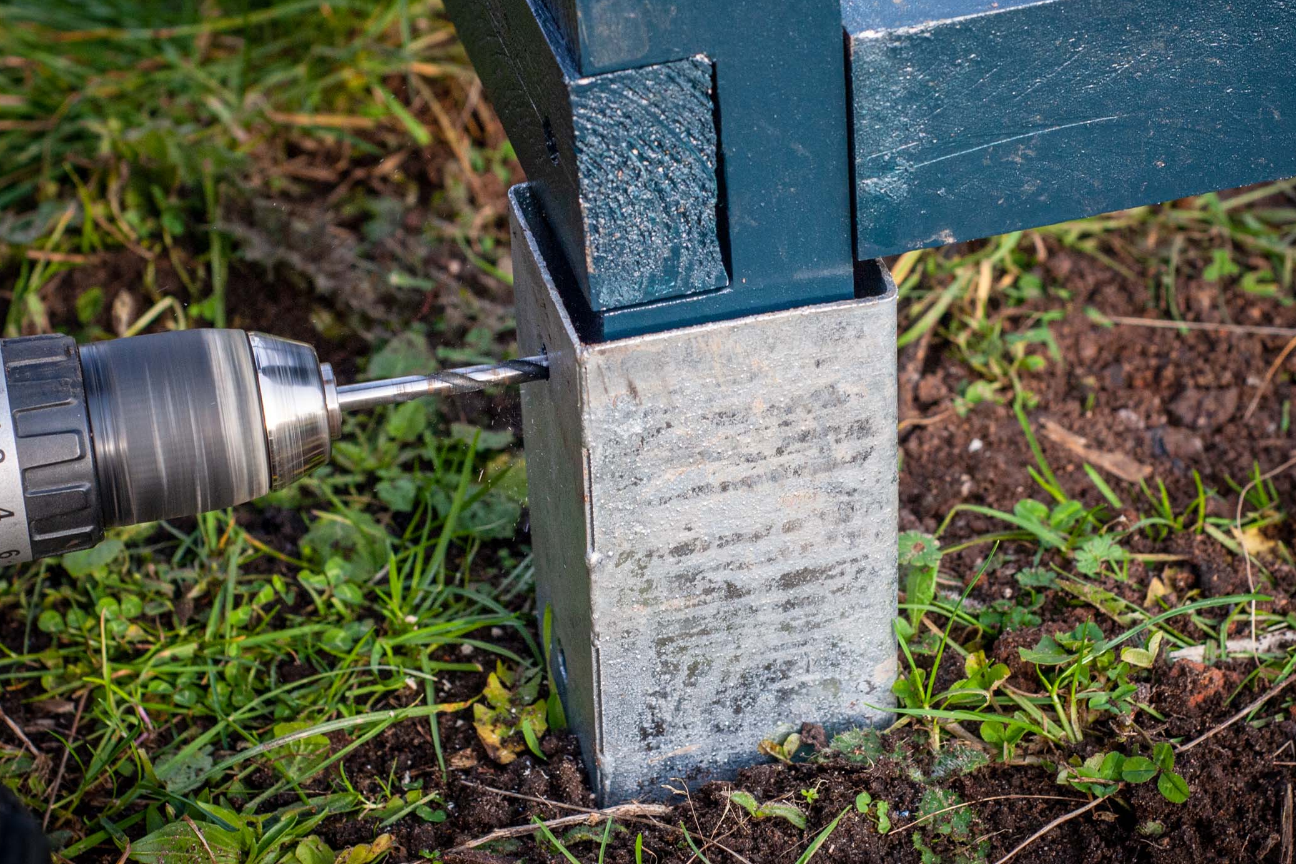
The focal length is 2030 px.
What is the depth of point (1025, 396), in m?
0.780
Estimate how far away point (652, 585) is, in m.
0.571
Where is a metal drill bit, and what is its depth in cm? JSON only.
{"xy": [439, 383], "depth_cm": 57.5}
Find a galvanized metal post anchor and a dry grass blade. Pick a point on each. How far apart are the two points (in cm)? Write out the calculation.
Galvanized metal post anchor: pixel (711, 524), depth ≈ 56.9 cm
Dry grass blade: pixel (571, 821), depth ≈ 60.1 cm
Offset across the image ≈ 9.9 cm
Depth offset = 60.1 - 56.9 = 3.2 cm
Distance = sqrt(offset across the image^2 + depth offset^2) = sqrt(9.9^2 + 3.2^2) = 10.4 cm
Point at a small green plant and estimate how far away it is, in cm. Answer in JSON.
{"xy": [1126, 772], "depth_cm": 59.9}
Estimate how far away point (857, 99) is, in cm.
51.7
